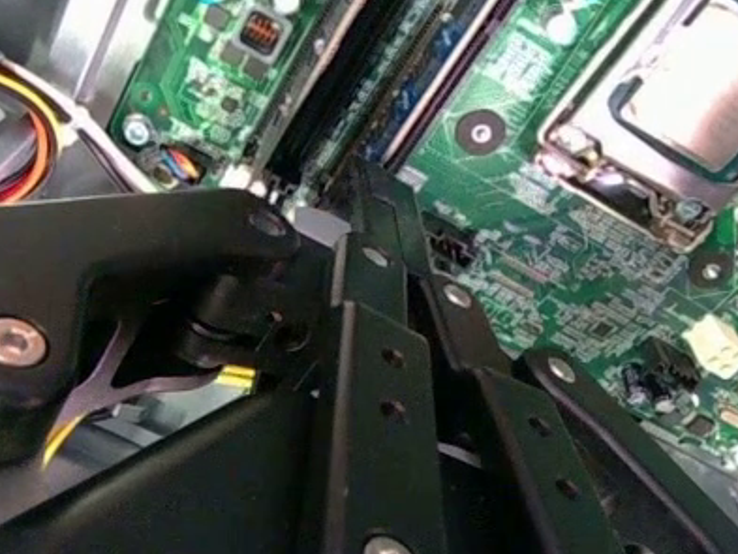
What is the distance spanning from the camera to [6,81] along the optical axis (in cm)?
15.6

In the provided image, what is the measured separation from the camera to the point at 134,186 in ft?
0.595

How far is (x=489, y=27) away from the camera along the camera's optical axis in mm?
167

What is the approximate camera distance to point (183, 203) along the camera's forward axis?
11.0 centimetres

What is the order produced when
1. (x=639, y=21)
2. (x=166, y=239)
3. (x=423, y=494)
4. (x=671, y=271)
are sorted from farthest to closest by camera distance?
(x=671, y=271), (x=639, y=21), (x=166, y=239), (x=423, y=494)

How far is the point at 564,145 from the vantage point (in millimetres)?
184

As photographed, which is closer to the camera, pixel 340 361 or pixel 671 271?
pixel 340 361

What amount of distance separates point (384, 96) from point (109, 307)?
0.332ft

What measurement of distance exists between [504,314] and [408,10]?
0.090m

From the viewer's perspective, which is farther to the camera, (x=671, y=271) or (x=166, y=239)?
(x=671, y=271)

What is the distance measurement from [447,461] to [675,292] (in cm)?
13.6

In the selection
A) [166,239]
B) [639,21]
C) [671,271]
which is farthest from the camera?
[671,271]

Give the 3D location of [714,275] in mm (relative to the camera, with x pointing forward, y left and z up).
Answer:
(206, -92, 1)

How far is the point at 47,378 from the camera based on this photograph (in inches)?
2.78

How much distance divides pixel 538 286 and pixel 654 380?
0.046 meters

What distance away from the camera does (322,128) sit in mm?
179

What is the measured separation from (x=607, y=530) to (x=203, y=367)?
60mm

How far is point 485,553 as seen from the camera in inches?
3.32

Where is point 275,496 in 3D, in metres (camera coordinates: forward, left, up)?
(0.077, 0.010, -0.023)

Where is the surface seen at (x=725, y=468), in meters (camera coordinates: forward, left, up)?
(0.246, -0.113, -0.061)

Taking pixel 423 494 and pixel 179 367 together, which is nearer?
pixel 423 494

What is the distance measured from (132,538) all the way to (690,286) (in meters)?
0.181

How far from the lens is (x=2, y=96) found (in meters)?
0.167
